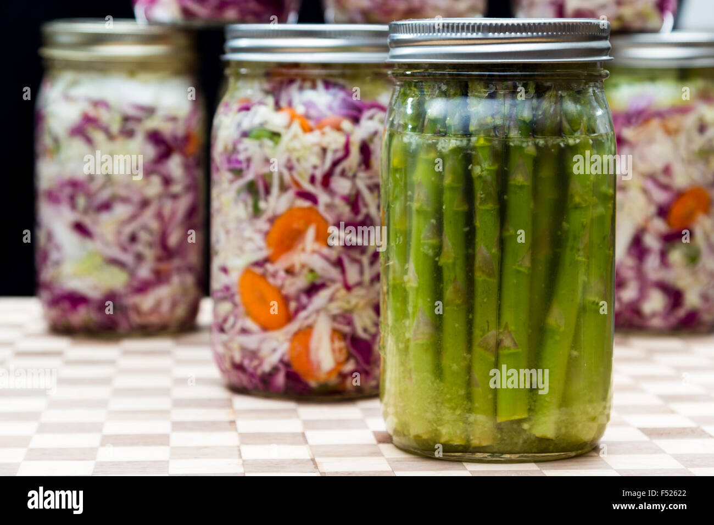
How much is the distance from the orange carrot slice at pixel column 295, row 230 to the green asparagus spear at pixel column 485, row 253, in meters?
0.134 m
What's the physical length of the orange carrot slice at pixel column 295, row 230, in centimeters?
2.8 cm
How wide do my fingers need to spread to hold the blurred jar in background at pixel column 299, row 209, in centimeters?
7.6 cm
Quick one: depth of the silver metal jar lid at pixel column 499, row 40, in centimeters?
70.7 cm
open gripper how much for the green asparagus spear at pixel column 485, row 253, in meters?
0.010 m
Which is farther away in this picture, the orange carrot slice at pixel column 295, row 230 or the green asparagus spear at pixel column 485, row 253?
the orange carrot slice
